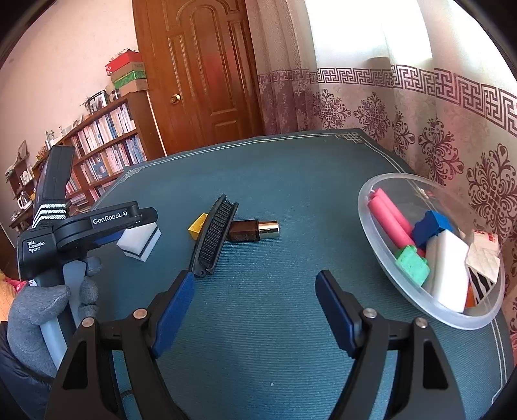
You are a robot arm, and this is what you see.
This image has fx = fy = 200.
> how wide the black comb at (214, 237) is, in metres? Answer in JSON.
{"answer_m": 0.028}
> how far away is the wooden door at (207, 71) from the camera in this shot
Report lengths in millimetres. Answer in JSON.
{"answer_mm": 1009}
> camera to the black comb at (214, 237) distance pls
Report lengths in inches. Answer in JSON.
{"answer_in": 8.4}
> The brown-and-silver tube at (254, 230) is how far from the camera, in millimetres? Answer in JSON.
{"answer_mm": 221}
